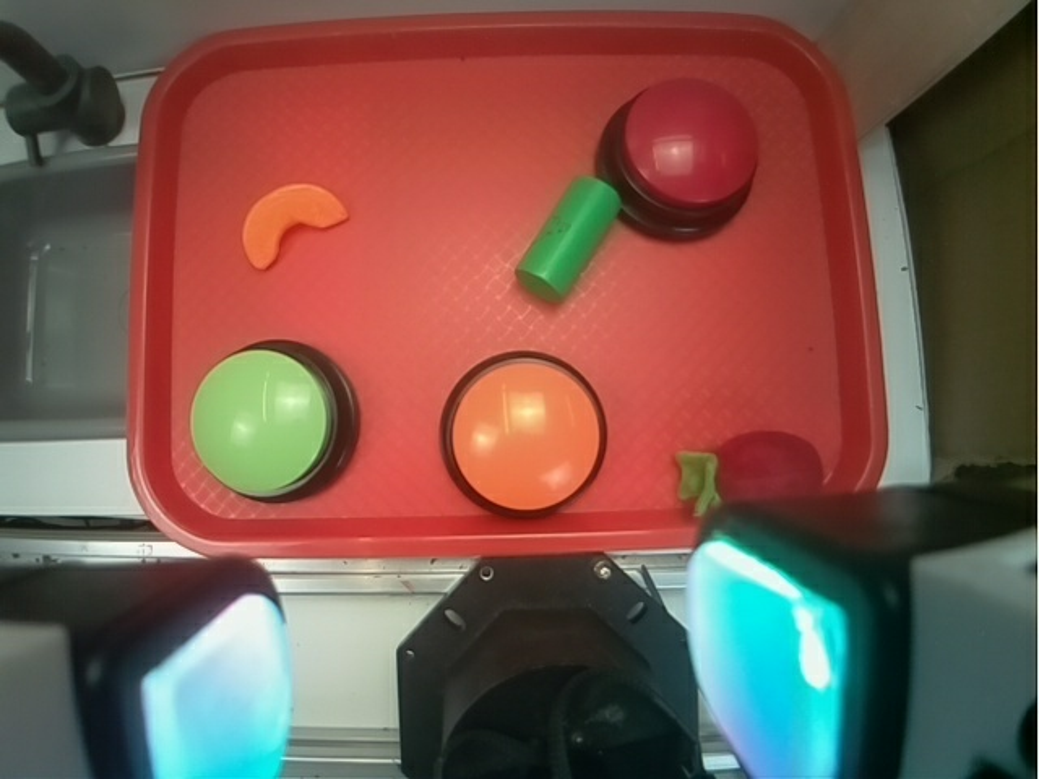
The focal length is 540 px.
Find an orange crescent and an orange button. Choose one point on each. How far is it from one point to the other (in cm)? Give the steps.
Orange crescent: at (293, 221), depth ~ 29.8 cm
Orange button: at (526, 432), depth ~ 26.0 cm
Gap across the image ~ 17.4 cm
Depth gap = 29.8 - 26.0 = 3.8 cm
Total distance = sqrt(gap across the image**2 + depth gap**2) = sqrt(17.4**2 + 3.8**2) = 17.8 cm
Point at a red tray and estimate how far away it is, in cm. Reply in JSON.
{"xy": [846, 242], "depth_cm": 29.5}
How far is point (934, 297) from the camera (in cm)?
30.5
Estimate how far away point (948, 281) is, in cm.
29.7
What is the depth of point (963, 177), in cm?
28.4
